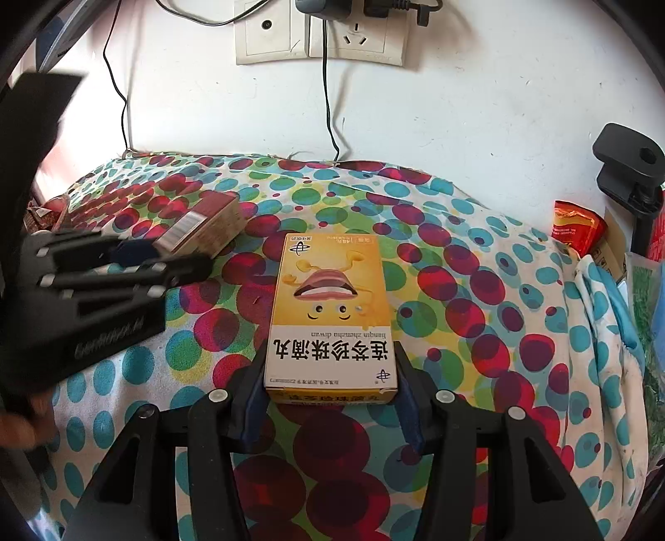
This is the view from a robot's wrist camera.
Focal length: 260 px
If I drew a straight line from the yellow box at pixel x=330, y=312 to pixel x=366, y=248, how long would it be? ~4.3 cm.
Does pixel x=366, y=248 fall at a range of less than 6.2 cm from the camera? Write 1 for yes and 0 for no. 0
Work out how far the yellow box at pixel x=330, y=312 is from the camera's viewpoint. ~10.9 cm.
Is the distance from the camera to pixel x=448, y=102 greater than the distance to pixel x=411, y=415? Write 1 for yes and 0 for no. 1
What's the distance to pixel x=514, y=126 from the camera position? ~16.1 cm.
